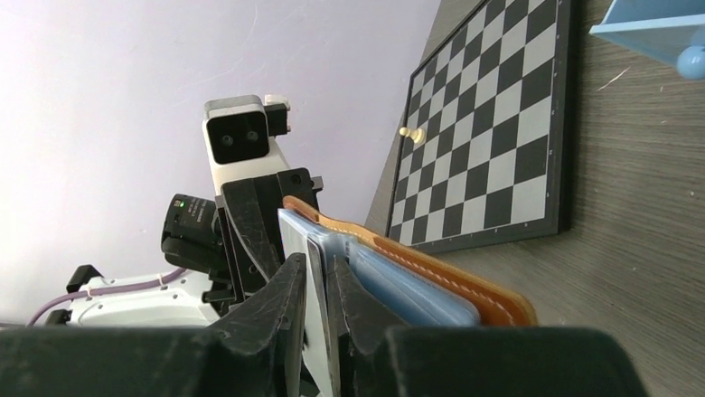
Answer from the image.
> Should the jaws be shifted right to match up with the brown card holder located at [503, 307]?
Yes.
